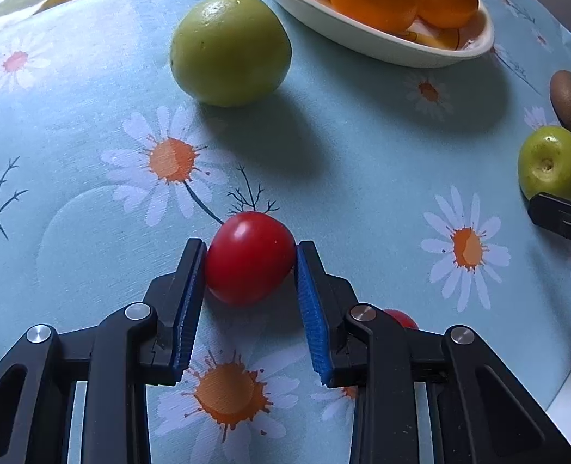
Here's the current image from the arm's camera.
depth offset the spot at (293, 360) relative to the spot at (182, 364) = 0.05 metres.
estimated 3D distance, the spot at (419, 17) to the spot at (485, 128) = 0.10 metres.
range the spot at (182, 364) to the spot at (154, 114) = 0.12 metres.
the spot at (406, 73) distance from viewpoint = 0.19 metres.
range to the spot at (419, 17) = 0.21 metres.
